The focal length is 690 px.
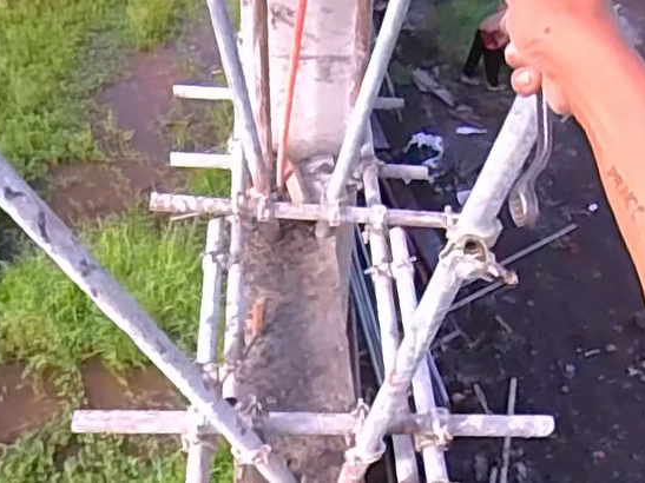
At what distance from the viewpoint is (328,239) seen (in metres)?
1.96

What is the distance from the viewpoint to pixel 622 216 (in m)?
0.39

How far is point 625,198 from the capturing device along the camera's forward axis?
0.39 m

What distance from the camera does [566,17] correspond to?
16.25 inches

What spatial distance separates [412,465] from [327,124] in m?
1.08

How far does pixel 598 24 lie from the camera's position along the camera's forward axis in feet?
1.32

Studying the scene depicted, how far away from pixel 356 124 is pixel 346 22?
13.73 inches

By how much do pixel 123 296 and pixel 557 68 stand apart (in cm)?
85.6

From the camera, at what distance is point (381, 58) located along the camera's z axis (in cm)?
166.7

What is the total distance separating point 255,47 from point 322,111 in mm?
319

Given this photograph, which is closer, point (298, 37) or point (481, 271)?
point (481, 271)

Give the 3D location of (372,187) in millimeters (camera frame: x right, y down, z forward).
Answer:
(147, -159, 2051)

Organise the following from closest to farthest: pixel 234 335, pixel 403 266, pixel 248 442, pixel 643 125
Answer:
pixel 643 125 → pixel 248 442 → pixel 234 335 → pixel 403 266

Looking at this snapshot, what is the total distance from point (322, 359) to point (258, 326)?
19.3 centimetres

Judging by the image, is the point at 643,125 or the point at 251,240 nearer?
the point at 643,125

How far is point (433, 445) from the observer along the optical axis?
1433 mm

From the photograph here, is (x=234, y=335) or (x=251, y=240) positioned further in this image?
(x=251, y=240)

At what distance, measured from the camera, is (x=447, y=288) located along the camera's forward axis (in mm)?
1090

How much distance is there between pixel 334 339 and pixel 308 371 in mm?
112

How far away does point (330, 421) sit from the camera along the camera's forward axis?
1.44 metres

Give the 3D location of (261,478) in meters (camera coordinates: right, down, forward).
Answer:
(-0.131, 0.508, 1.479)

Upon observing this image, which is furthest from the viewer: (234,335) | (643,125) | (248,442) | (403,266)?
(403,266)

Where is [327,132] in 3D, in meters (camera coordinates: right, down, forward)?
(0.014, -0.334, 2.123)
